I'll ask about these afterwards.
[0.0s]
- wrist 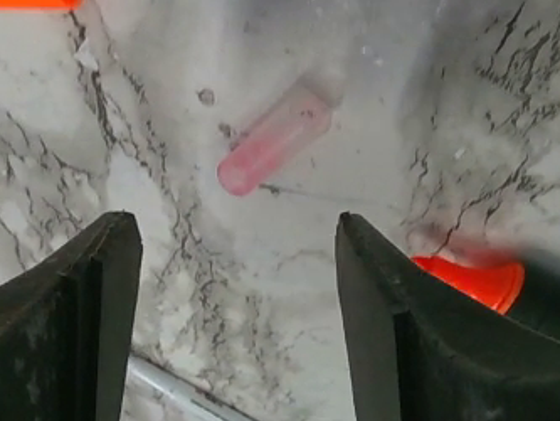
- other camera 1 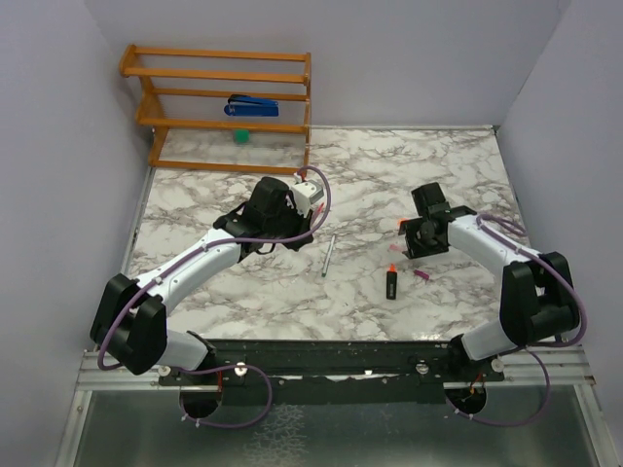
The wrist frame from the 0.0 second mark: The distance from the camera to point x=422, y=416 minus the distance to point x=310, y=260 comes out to -0.145 meters.
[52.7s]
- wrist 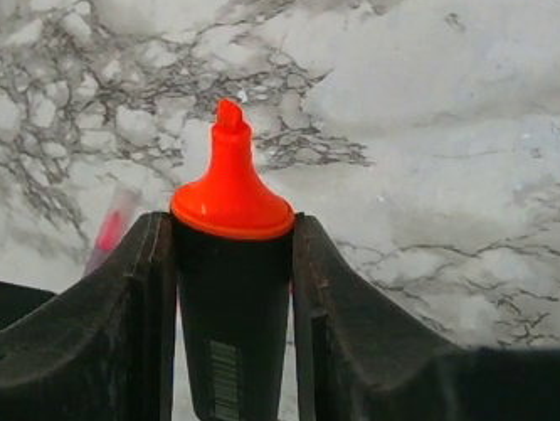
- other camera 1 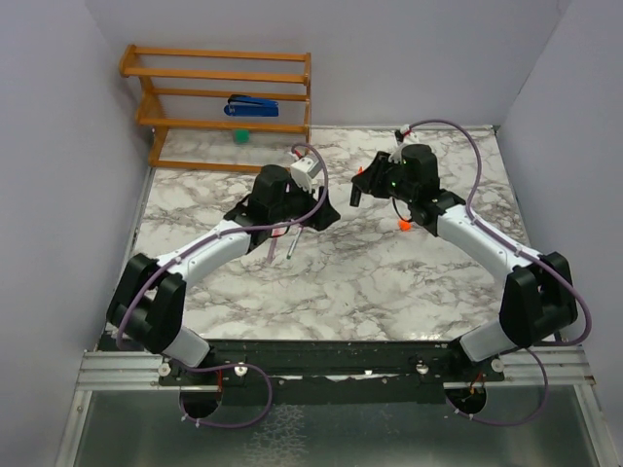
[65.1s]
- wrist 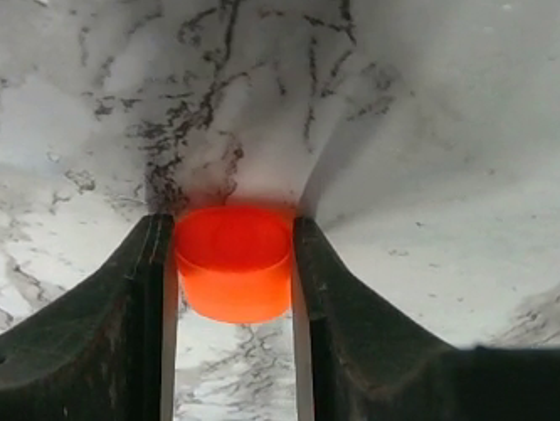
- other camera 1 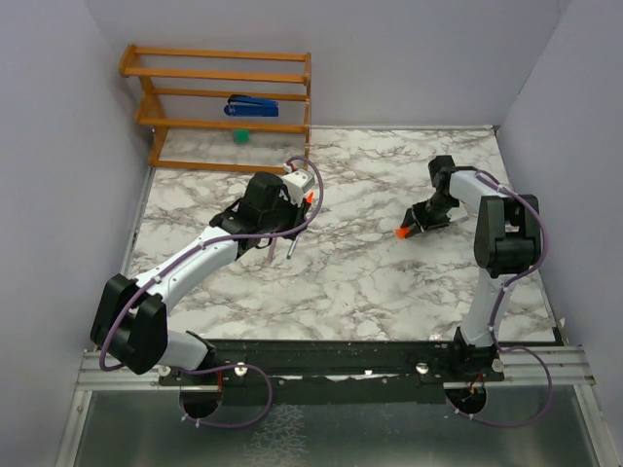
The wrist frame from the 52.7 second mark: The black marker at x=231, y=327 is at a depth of 0.151 meters.
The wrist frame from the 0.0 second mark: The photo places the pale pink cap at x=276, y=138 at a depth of 0.183 meters.
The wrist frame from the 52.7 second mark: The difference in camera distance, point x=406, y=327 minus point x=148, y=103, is -0.335 meters.
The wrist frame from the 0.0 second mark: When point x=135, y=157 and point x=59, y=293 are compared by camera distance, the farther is point x=135, y=157.
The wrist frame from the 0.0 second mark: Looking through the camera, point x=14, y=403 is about 0.077 meters away.
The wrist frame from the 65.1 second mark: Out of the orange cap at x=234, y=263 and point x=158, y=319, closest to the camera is point x=158, y=319.
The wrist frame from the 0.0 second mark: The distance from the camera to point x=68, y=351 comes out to 0.097 meters.
